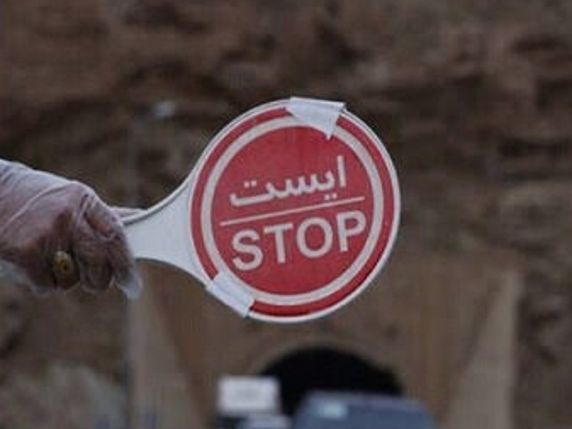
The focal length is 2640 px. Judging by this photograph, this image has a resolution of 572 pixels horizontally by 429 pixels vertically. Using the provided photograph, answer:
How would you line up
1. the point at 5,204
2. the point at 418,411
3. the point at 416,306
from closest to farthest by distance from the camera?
the point at 5,204 → the point at 418,411 → the point at 416,306

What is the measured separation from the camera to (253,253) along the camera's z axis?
318 centimetres

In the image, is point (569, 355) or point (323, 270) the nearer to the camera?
point (323, 270)

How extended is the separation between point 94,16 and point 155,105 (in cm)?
323

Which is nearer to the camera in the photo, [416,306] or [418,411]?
[418,411]

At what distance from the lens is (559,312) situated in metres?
77.2

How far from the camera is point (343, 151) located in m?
3.18

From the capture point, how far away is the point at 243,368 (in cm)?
7414

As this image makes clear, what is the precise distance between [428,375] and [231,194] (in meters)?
71.2

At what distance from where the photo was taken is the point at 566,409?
76.1m

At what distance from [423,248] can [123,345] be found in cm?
1043

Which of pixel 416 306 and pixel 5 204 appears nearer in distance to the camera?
pixel 5 204

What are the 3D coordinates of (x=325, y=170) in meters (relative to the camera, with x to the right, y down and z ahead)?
(0.05, -0.05, 3.17)

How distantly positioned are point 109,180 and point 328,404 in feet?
174

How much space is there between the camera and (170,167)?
256ft

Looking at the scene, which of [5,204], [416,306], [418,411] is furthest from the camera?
[416,306]

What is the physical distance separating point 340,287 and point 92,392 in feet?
224

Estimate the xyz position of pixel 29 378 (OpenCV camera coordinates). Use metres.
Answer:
(-6.94, 4.46, 71.31)

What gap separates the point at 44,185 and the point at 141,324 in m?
70.1

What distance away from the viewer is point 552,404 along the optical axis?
250 feet

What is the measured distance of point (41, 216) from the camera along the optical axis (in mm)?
3077

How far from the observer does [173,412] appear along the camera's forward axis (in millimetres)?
72669

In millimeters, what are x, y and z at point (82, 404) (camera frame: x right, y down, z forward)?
(-5437, 5075, 70328)
